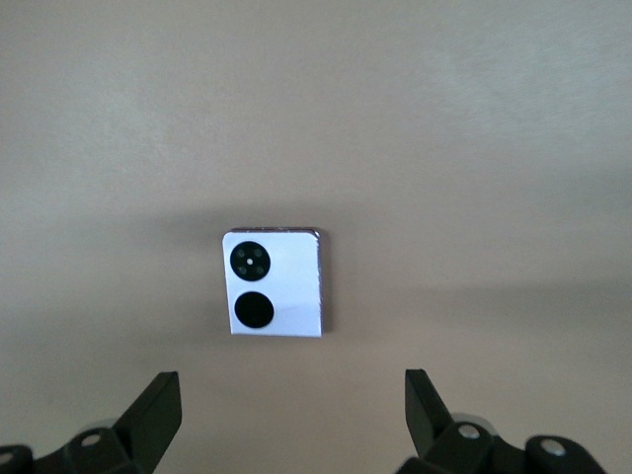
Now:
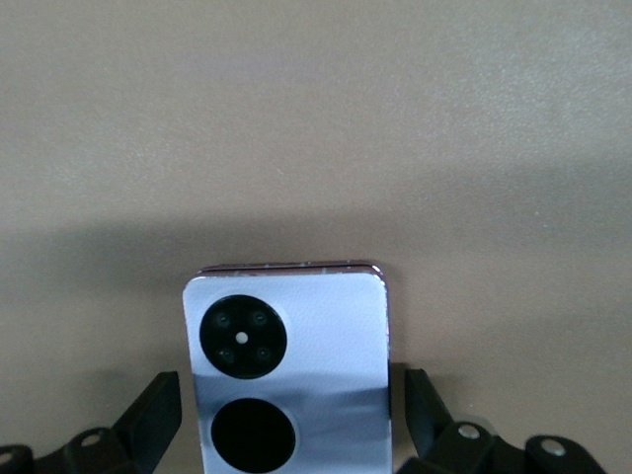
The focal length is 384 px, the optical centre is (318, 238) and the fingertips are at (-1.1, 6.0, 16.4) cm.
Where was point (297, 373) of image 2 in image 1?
[274, 280]
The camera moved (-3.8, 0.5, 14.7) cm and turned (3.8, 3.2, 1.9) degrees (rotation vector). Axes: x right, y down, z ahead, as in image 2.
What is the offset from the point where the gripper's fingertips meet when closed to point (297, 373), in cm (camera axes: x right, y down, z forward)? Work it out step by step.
In image 1: (274, 280)
Lens distortion: small
Without the rotation = (274, 280) rotated by (-3.8, -3.2, -1.9) degrees = (253, 308)
Shift in y = 308 - 373 = -65 px
Pixels from centre = 308 - 238 = 70 px
Depth = (focal length * move down - pixels from centre * move ahead) / shift = (384 * 0.5 - 70 * 14.7) / (-65) = (192 - 1029) / (-65) = -837 / (-65) = 12.9 cm
Right of the camera = (x - centre x) * depth / focal length = (297 - 318) * 12.9 / 384 = -0.7 cm
Down from the camera = (y - centre y) * depth / focal length = (373 - 238) * 12.9 / 384 = 4.5 cm
Offset = (right, down, depth) - fingertips = (-0.7, 4.5, 12.9) - (-1.1, 6.0, 16.4) = (0.4, -1.5, -3.5) cm
Between the fingers? maybe
